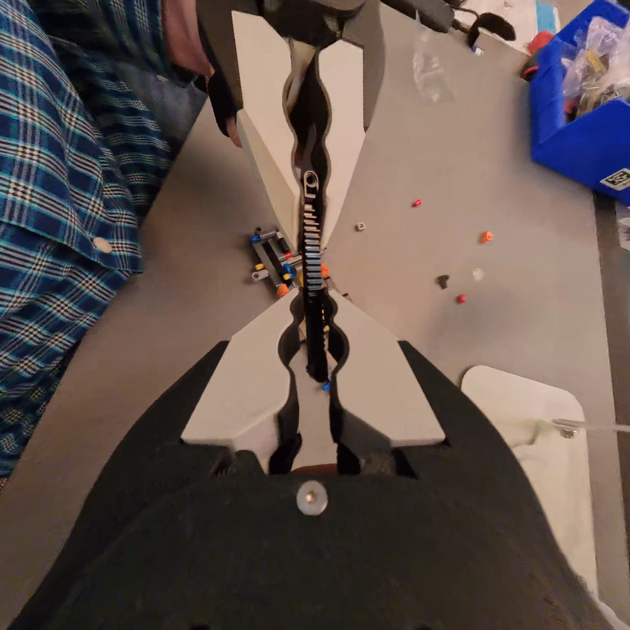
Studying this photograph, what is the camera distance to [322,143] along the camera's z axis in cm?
12.8

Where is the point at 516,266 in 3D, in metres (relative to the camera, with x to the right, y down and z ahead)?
(0.266, -0.064, 0.349)

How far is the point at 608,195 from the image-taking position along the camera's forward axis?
1.427 ft

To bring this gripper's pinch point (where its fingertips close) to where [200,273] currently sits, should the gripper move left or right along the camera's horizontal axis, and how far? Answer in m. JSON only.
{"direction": "left", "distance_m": 0.107}

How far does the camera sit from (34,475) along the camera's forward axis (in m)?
0.18

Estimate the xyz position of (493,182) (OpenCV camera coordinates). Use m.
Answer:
(0.255, -0.190, 0.378)

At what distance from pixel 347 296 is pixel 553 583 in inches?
9.30

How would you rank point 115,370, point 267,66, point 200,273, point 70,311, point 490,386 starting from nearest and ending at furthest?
point 267,66, point 70,311, point 115,370, point 200,273, point 490,386

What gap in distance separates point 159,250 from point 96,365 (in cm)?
10.9

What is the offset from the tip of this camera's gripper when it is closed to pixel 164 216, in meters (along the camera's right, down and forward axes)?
(-0.144, -0.079, 0.099)

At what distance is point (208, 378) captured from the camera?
0.259ft

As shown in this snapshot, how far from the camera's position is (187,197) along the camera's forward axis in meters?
0.26

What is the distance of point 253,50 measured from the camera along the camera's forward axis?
117mm

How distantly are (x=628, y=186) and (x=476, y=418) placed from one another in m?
0.61

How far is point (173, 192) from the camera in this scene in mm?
260

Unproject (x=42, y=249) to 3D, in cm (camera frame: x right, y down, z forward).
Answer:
(-13.6, -3.3, 13.2)

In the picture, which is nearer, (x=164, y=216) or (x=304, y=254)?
(x=304, y=254)

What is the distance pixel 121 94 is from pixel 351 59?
0.921ft

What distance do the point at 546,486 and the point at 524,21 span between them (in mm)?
844

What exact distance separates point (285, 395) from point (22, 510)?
0.795 ft

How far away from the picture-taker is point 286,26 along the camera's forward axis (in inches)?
5.18

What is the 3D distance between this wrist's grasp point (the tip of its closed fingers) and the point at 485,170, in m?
0.39

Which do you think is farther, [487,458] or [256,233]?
[256,233]

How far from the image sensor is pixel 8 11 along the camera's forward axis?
12.6 centimetres

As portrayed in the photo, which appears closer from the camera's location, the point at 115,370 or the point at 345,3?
the point at 345,3

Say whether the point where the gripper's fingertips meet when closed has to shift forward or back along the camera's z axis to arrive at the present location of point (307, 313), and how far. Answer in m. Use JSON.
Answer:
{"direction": "back", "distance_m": 0.019}

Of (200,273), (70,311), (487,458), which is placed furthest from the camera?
(200,273)
